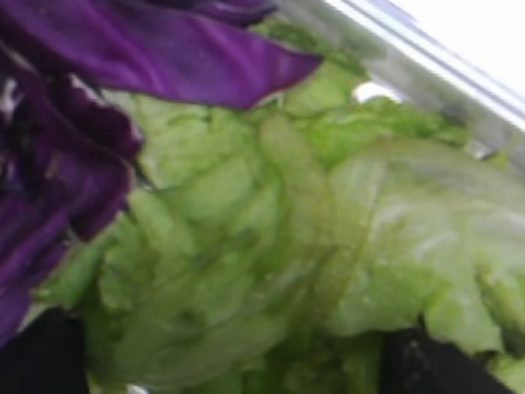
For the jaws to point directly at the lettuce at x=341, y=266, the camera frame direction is up.
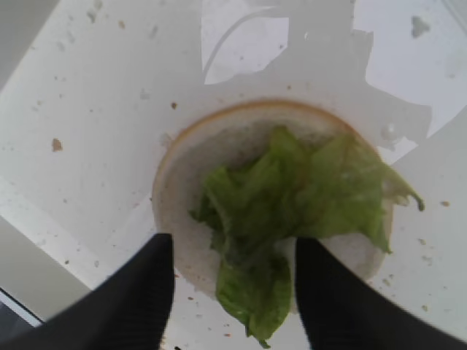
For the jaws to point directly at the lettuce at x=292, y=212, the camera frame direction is up.
